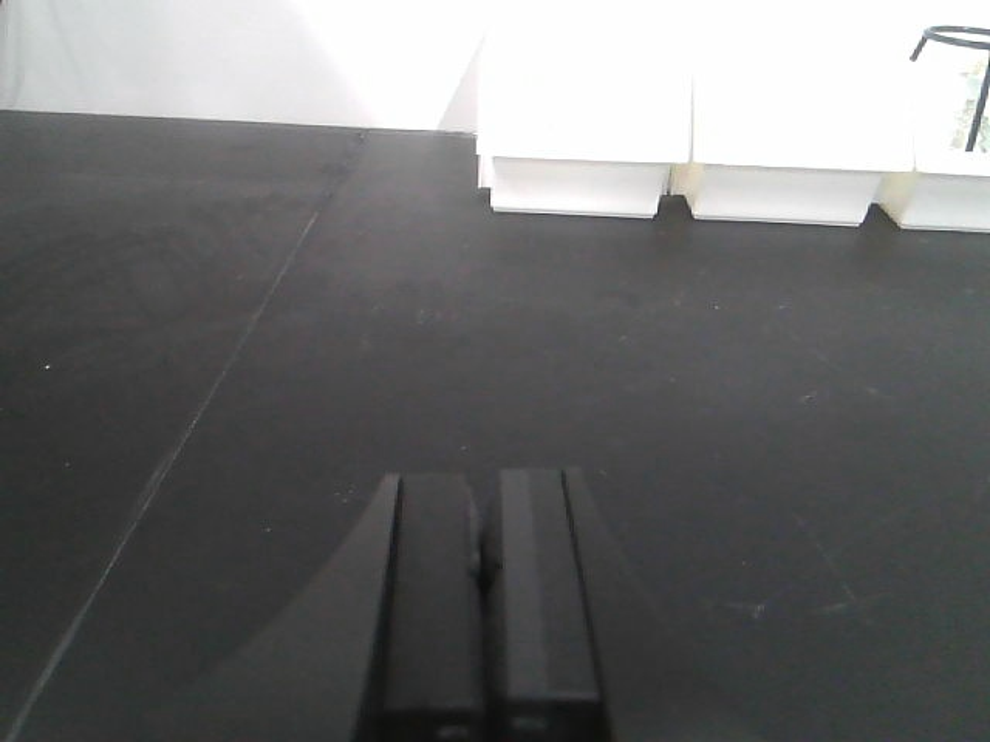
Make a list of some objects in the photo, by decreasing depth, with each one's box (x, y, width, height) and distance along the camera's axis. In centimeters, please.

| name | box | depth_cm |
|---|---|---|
| black metal stand | [910, 25, 80, 126] | 63.5 |
| white storage bin | [879, 151, 111, 81] | 56.3 |

